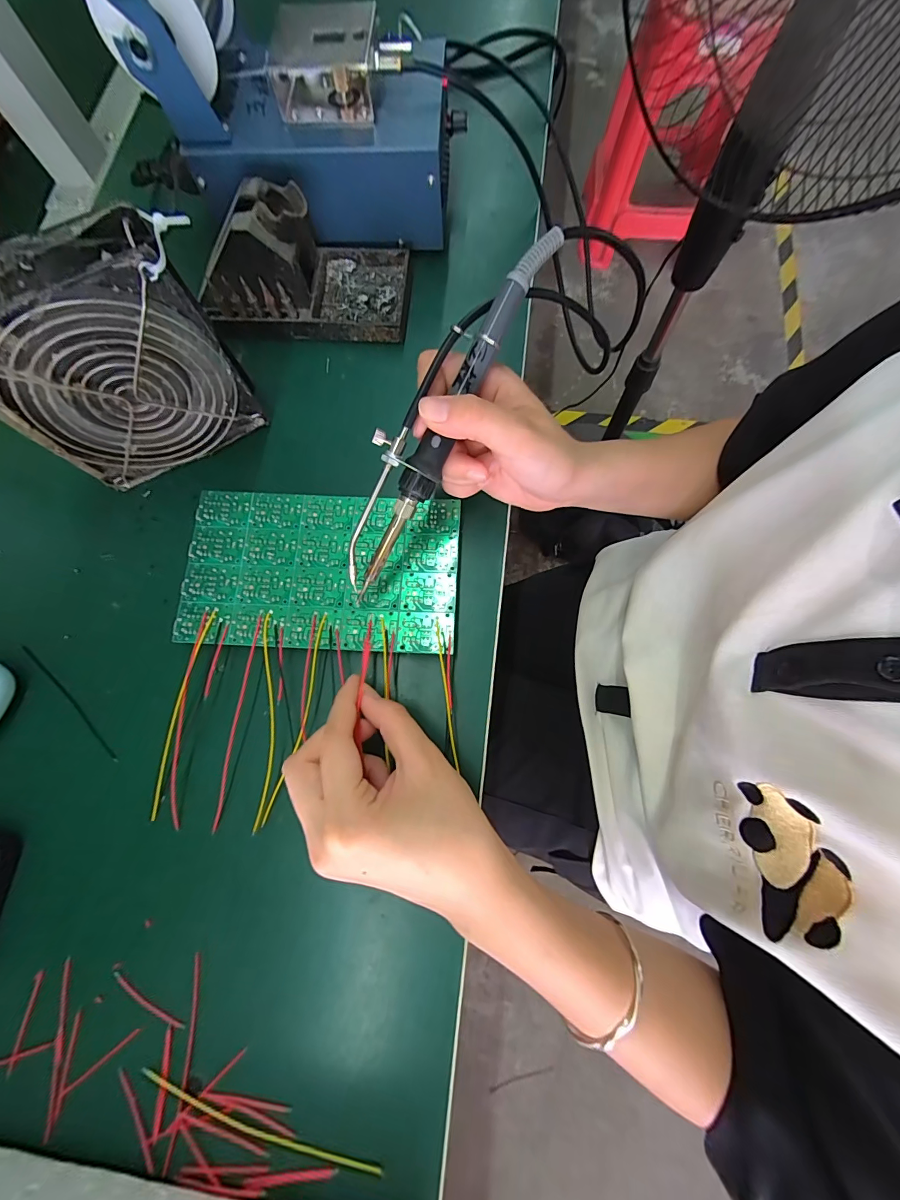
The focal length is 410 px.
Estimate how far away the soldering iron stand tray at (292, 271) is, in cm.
29.7
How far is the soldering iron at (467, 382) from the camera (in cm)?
21.5
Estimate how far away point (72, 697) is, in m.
0.257
